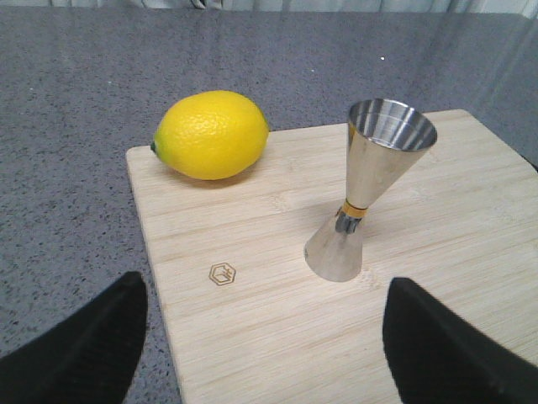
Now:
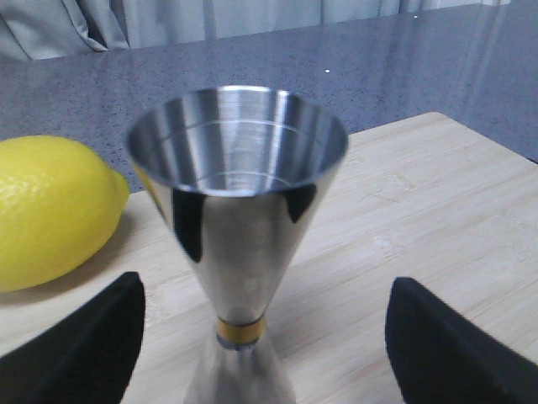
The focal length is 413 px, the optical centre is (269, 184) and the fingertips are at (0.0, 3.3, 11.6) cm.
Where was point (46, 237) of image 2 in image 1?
[238, 153]
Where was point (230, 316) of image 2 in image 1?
[357, 202]
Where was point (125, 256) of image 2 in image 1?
[258, 172]
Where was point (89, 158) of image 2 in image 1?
[257, 111]
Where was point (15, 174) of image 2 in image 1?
[228, 115]
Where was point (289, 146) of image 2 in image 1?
[406, 134]
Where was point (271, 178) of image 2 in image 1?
[391, 143]
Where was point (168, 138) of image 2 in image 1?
[360, 114]
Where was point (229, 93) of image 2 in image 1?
[388, 102]
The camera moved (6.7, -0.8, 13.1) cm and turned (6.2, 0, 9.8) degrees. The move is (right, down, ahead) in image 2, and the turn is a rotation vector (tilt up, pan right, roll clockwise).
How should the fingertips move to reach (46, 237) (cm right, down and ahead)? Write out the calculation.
Match in image 1: (238, 153)
Lens distortion: small
With the camera's turn undone = (238, 153) rotated by (-6.2, 0, -9.8) degrees = (237, 203)
Disparity in x = 237 - 46 = 191 px
Pixels from centre = 237 - 269 = -32 px
Depth = (focal length * move right - pixels from centre * move ahead) / disparity = (413 * 6.7 - (-32) * 13.1) / 191 = (2767.1 - (-419.2)) / 191 = 3186.3 / 191 = 16.7 cm
Right of the camera = (x - centre x) * depth / focal length = (46 - 269) * 16.7 / 413 = -9.0 cm
Down from the camera = (y - centre y) * depth / focal length = (237 - 184) * 16.7 / 413 = 2.1 cm
From the fingertips = (right, down, depth) - fingertips = (-9.0, 2.1, 16.7) - (0.0, 3.3, 11.6) = (-9.0, -1.2, 5.1) cm
Between the fingers? no
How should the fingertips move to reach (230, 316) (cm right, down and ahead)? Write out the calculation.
Match in image 1: (357, 202)
Lens distortion: small
With the camera's turn undone = (357, 202) rotated by (-6.2, 0, -9.8) degrees = (363, 231)
Disparity in x = 363 - 230 = 133 px
Pixels from centre = 363 - 269 = 94 px
Depth = (focal length * move right - pixels from centre * move ahead) / disparity = (413 * 6.7 - 94 * 13.1) / 133 = (2767.1 - 1231.4) / 133 = 1535.7 / 133 = 11.5 cm
Right of the camera = (x - centre x) * depth / focal length = (230 - 269) * 11.5 / 413 = -1.1 cm
Down from the camera = (y - centre y) * depth / focal length = (316 - 184) * 11.5 / 413 = 3.7 cm
From the fingertips = (right, down, depth) - fingertips = (-1.1, 3.7, 11.5) - (0.0, 3.3, 11.6) = (-1.1, 0.4, -0.1) cm
Between the fingers? yes
